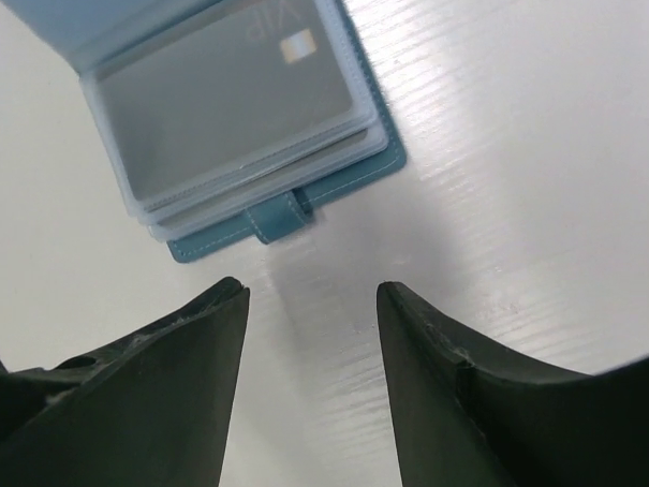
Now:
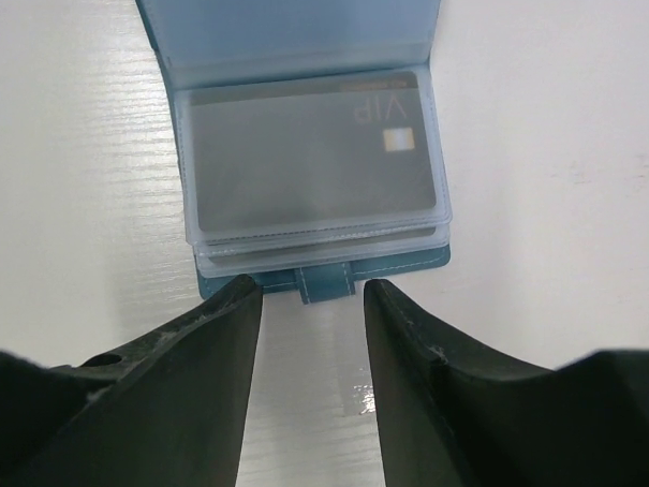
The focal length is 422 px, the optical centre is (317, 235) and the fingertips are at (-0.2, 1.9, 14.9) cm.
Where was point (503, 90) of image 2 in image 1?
out of view
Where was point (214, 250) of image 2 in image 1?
[158, 215]
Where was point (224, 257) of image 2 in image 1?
[171, 219]
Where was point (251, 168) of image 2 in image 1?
[164, 124]
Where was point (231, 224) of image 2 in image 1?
[163, 185]
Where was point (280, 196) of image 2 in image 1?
[198, 142]
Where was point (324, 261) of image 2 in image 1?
[267, 196]
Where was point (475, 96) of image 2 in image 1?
out of view
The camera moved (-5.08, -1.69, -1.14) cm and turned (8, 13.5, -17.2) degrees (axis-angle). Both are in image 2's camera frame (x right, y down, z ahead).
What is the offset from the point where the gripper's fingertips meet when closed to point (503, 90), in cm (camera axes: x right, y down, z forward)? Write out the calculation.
Match in image 1: out of view, so can't triangulate
Estimated depth ≈ 17.0 cm
Right of the camera = (x − centre x) × depth / focal length = (503 − 317) × 17.0 / 422 = 7.5 cm
Down from the camera = (y − centre y) × depth / focal length = (90 − 235) × 17.0 / 422 = -5.8 cm
Offset = (right, down, depth) − fingertips = (7.5, -5.8, 17.0) − (-0.2, 1.9, 14.9) = (7.7, -7.7, 2.1) cm
Would the fingertips close on that exact spot? no
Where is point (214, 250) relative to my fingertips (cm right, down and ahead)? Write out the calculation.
Match in image 1: (158, 215)
Lens distortion: small
With the camera's turn undone = (158, 215) rotated by (-8, -13.5, 17.2) degrees = (40, 207)
Parallax in x = 40 − 214 = -174 px
Pixels from centre = 40 − 317 = -277 px
Depth = (focal length × move right − pixels from centre × move ahead) / parallax = (422 × (-5.08) − (-277) × (-1.14)) / (-174) = (-2143.76 − 315.78) / (-174) = -2459.54 / (-174) = 14.1 cm
Right of the camera = (x − centre x) × depth / focal length = (214 − 317) × 14.1 / 422 = -3.4 cm
Down from the camera = (y − centre y) × depth / focal length = (250 − 235) × 14.1 / 422 = 0.5 cm
Offset = (right, down, depth) − fingertips = (-3.4, 0.5, 14.1) − (-0.2, 1.9, 14.9) = (-3.2, -1.4, -0.8) cm
Would the fingertips close on that exact spot? maybe
